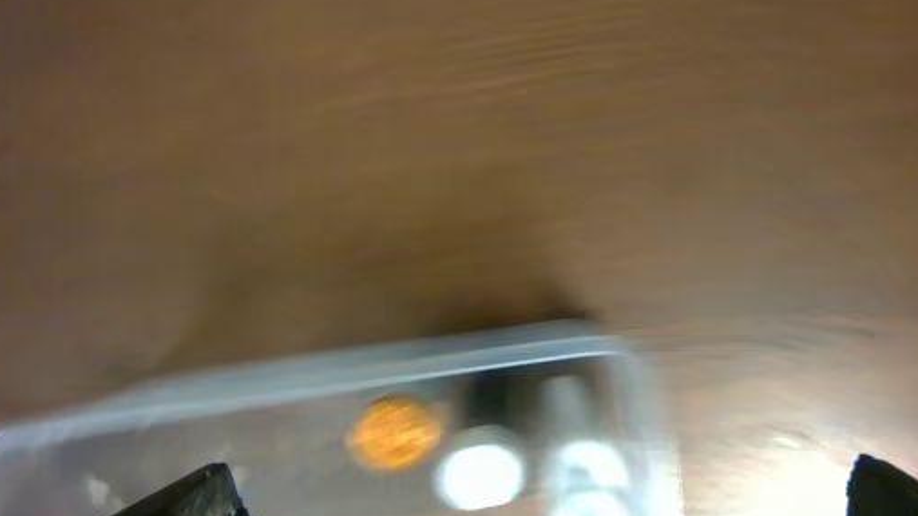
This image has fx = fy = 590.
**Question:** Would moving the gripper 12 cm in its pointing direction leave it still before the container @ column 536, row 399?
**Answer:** Yes

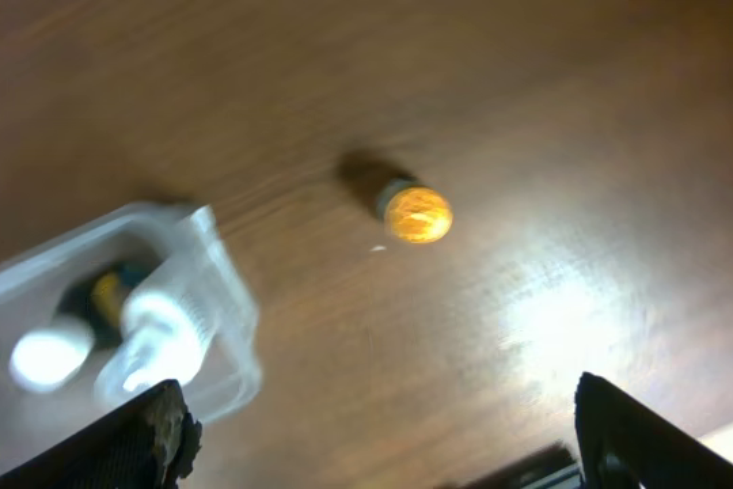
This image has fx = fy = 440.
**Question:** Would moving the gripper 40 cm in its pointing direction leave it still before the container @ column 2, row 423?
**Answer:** No

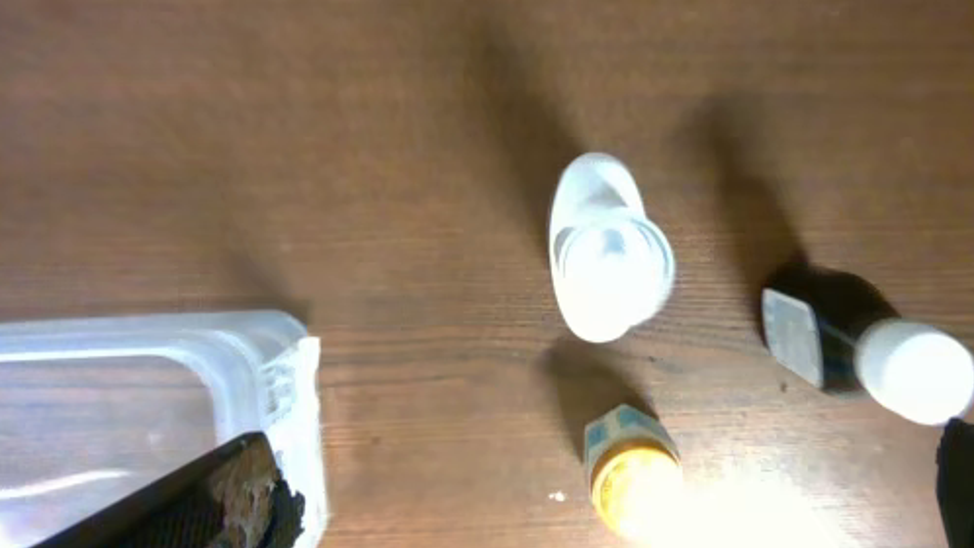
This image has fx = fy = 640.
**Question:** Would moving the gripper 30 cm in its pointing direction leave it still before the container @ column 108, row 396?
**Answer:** No

